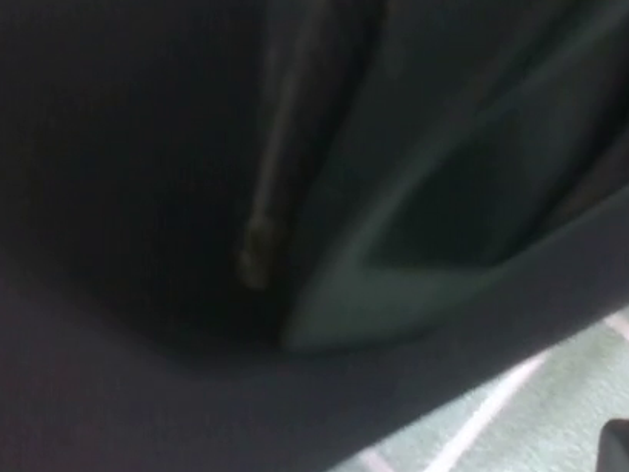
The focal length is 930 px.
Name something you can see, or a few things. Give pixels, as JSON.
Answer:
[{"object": "case", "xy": [19, 417]}, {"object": "black glasses", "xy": [442, 217]}]

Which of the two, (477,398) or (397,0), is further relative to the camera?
(477,398)

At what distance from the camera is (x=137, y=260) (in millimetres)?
115

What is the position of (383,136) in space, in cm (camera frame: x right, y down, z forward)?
(0.5, -0.7, 7.0)

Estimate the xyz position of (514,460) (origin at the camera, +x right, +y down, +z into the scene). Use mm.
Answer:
(28, 31, 128)

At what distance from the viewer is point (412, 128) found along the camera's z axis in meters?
0.069

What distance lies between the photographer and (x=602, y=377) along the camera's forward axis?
0.135m

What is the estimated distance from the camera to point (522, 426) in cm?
13.0

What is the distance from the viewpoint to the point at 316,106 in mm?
70

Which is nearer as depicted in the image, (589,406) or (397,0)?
(397,0)

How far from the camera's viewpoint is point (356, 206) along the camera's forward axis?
0.077m

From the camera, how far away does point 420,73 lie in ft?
0.213

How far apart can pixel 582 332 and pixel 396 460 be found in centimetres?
3.4

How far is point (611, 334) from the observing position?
0.137m

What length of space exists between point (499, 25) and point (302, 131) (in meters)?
0.017

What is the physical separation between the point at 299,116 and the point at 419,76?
0.035 ft
